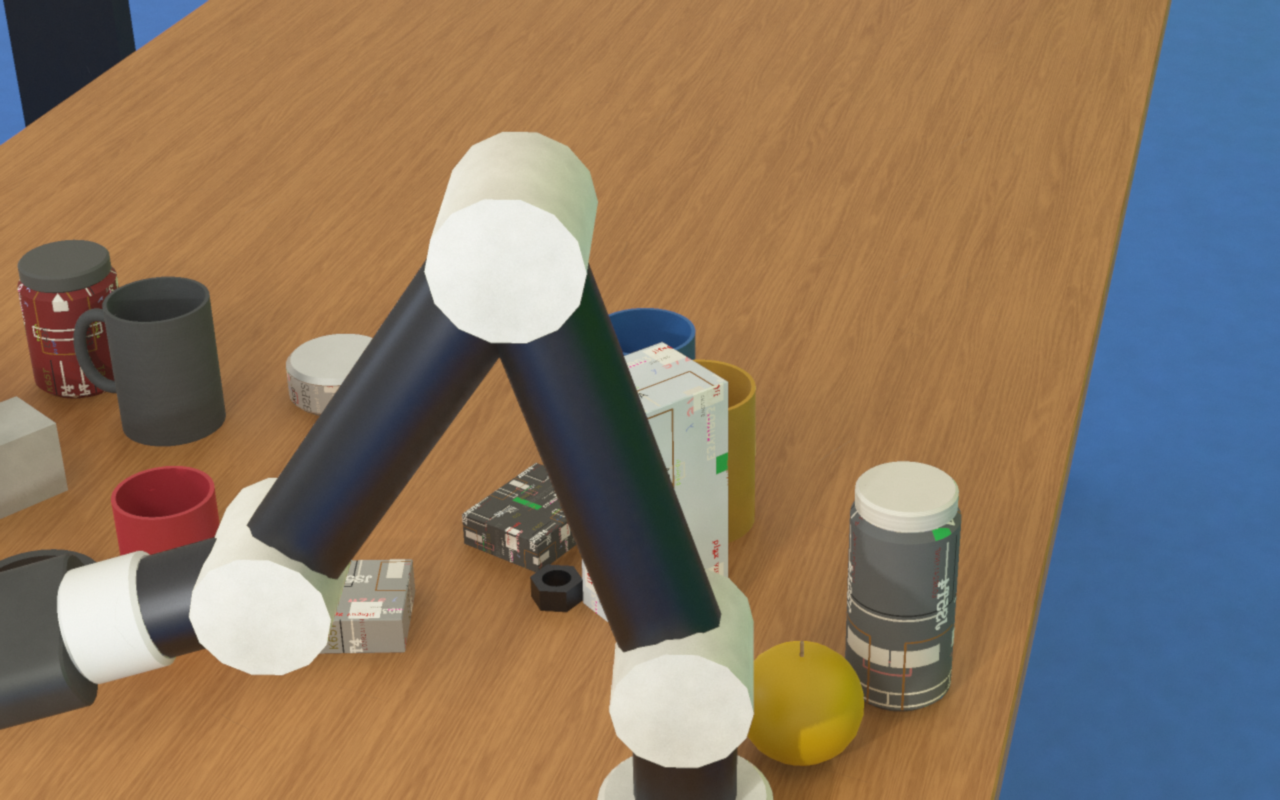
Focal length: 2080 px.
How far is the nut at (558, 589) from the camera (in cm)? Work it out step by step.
Real size ≈ 3.5 cm
Endpoints: (531, 589), (582, 589)
Size in pixels = 582 - 531 = 51 px
Distance = focal length × real size / size in pixels = 2080 × 3.5 / 51 = 142.7 cm
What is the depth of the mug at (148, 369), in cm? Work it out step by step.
Real size ≈ 13.2 cm
Endpoints: (136, 281), (159, 446)
Size in pixels = √((159 - 136)² + (446 - 281)²) = 167 px
Distance = focal length × real size / size in pixels = 2080 × 13.2 / 167 = 164.4 cm
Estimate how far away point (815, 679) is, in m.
1.24
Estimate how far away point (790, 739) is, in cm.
124.1
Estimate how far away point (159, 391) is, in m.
1.61
